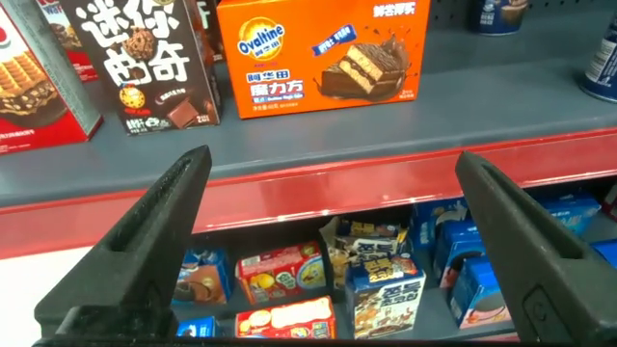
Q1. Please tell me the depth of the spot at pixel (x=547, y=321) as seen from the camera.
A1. 3.0 inches.

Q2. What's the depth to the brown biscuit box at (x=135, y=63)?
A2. 10.2 inches.

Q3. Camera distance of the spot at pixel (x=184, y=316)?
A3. 23.1 inches.

